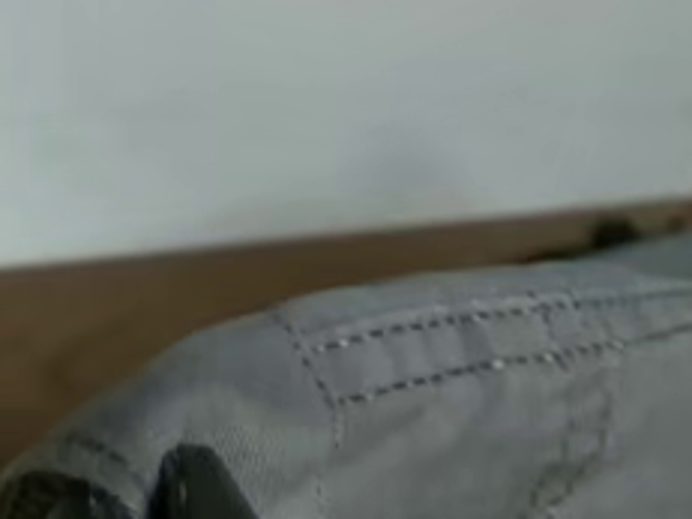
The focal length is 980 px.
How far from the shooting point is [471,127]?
2.924 ft

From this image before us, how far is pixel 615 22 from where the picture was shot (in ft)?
2.924

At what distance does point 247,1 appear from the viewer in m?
0.656

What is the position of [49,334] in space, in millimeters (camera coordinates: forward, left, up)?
(686, 214, -55)

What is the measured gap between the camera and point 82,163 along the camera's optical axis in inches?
26.77

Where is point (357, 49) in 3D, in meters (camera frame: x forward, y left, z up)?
(0.747, -0.008, 0.160)

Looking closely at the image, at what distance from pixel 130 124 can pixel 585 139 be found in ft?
1.639

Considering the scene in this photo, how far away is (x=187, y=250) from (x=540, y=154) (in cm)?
36.9

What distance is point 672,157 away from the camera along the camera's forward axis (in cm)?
111.2

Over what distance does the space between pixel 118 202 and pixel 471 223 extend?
15.92 inches

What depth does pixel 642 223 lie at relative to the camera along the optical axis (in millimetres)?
1161

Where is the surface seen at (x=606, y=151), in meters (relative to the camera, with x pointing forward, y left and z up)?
(1.035, -0.253, 0.111)

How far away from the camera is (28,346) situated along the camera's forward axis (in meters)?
0.671

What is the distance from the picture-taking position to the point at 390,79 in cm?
79.3

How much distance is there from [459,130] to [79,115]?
367 mm

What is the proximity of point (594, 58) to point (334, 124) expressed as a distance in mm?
267

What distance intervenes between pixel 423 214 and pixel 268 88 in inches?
10.67

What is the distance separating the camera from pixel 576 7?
848 mm
